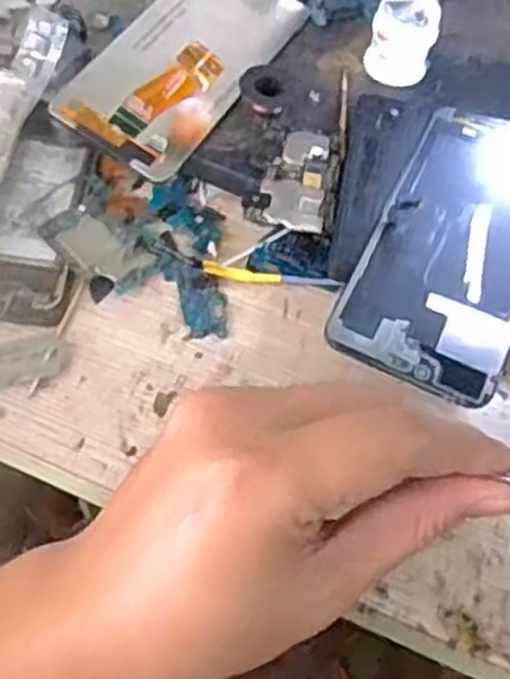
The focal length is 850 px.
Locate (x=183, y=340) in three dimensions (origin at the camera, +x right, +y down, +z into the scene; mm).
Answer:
(-33, 0, 398)

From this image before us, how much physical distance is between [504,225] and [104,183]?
0.20 meters

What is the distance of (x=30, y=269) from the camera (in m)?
0.40

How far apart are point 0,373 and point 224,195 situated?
146 mm

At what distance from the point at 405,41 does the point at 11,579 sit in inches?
12.81

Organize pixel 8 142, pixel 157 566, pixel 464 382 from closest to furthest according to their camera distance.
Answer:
pixel 157 566, pixel 464 382, pixel 8 142

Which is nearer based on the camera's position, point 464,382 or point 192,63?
point 464,382

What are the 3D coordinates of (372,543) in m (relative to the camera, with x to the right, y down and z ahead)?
(0.035, 0.061, 0.259)

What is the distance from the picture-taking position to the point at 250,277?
0.41m

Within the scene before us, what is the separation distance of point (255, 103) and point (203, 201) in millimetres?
57

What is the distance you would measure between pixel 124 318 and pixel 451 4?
0.910 ft

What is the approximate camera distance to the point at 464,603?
0.35m

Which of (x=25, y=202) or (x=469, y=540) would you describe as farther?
(x=25, y=202)

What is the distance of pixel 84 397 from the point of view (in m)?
0.38

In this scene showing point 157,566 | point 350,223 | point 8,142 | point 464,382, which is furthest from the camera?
point 8,142

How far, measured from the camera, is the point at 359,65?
0.46 meters

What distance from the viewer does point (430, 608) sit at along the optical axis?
0.34m

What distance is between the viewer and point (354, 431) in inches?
9.50

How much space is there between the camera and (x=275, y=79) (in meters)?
0.43

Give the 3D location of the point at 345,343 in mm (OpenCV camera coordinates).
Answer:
(38, 1, 358)

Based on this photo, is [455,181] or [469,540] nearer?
[469,540]

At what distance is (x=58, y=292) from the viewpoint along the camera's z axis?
401 millimetres
